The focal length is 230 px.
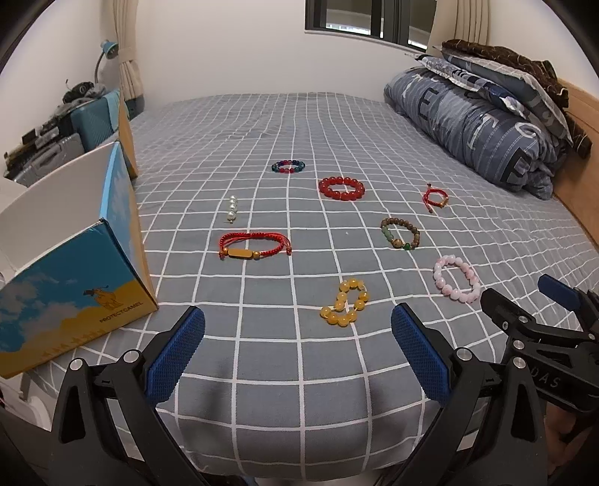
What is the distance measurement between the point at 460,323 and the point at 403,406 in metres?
0.111

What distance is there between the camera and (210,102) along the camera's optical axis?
940mm

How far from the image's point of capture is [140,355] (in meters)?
0.062

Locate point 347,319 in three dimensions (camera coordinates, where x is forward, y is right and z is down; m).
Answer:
(0.195, 0.044, 0.066)

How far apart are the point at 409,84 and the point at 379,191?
34.22 inches

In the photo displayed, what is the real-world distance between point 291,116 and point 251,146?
0.400 m

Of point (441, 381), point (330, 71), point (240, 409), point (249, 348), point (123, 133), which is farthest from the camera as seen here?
point (330, 71)

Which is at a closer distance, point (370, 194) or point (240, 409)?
point (240, 409)

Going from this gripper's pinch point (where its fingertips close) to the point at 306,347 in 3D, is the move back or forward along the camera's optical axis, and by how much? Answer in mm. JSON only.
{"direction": "forward", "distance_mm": 43}

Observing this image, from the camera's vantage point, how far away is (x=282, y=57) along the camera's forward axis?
90.3 centimetres

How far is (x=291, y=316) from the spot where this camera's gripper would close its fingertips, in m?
0.073

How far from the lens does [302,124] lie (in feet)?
2.484

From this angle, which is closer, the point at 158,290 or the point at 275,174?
the point at 158,290

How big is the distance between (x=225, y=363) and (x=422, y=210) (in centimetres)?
35.6

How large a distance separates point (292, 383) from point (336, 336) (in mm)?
56

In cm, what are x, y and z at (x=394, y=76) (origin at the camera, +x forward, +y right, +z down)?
(94.6, 54.2, -95.1)

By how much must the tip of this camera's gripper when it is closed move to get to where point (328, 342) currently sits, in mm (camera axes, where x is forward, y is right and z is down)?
(48, 26, 46)

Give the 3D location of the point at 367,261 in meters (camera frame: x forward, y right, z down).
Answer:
(0.253, 0.079, 0.019)

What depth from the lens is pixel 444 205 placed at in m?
0.363

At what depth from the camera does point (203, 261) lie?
24.6cm

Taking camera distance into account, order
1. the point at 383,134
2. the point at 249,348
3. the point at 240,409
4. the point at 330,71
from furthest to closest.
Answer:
1. the point at 330,71
2. the point at 383,134
3. the point at 249,348
4. the point at 240,409

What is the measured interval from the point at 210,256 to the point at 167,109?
1.159 meters

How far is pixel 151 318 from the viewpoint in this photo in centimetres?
18.7

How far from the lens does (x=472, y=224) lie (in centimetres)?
32.5

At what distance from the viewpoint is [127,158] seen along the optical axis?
31.8cm

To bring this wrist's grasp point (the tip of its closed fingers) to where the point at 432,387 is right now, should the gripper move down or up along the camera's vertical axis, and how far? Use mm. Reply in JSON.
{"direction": "down", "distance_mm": 17}
